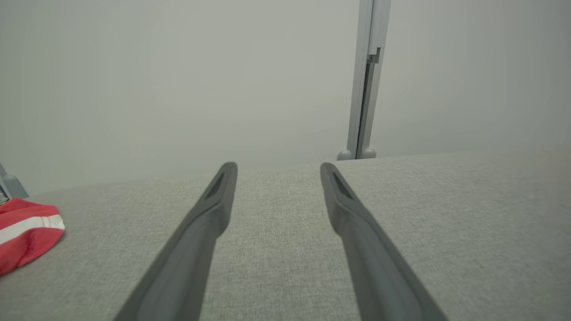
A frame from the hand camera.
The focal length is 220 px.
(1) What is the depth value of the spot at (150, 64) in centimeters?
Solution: 48.4 cm.
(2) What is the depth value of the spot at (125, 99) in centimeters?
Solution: 51.3 cm.
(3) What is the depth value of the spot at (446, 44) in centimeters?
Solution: 51.3 cm.
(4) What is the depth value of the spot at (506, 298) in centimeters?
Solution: 12.5 cm.
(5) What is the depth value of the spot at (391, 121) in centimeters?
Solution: 59.3 cm.
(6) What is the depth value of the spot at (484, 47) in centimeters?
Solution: 51.9 cm.
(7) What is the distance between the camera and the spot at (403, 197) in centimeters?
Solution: 22.4 cm.
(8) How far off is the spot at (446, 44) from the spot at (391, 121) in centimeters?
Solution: 21.8 cm.
